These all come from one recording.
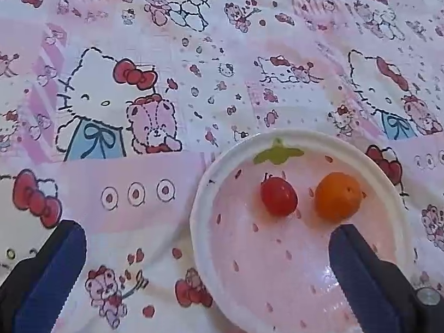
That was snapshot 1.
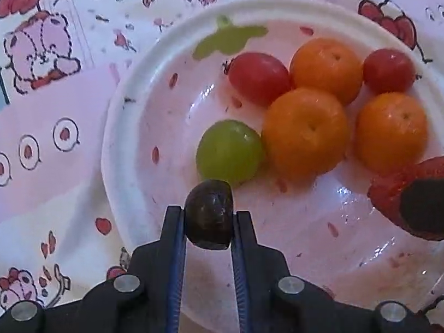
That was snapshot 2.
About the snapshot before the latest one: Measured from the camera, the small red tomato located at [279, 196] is 27.0 centimetres away.
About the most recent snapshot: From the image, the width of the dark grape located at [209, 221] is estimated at 1.6 centimetres.
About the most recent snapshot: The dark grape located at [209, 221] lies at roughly 11.0 centimetres from the camera.
